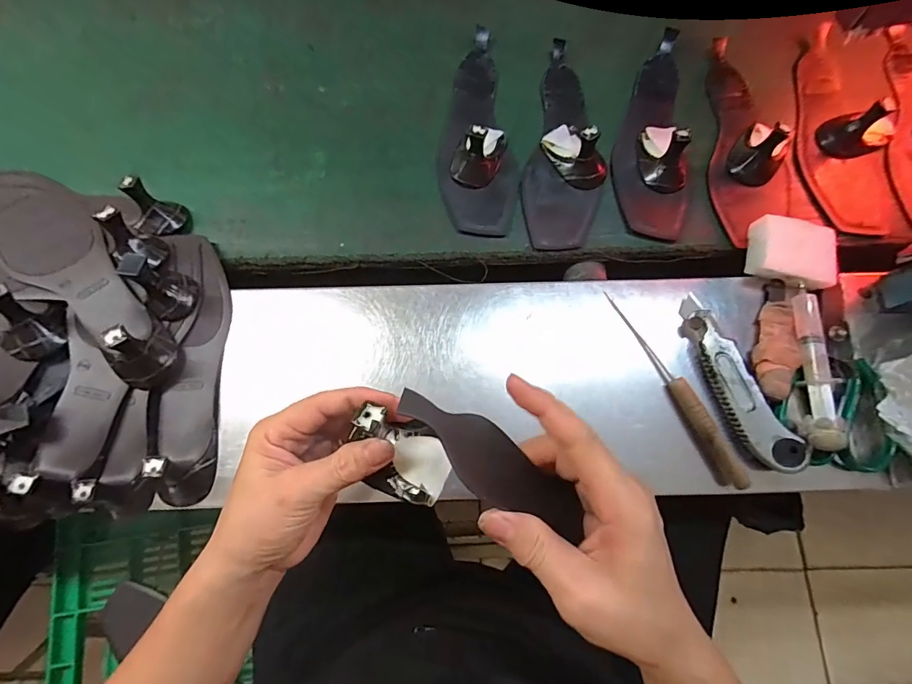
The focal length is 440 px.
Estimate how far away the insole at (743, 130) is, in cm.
46.5
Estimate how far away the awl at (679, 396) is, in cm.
38.6
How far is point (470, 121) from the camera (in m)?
0.45
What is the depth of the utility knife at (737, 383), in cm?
38.4
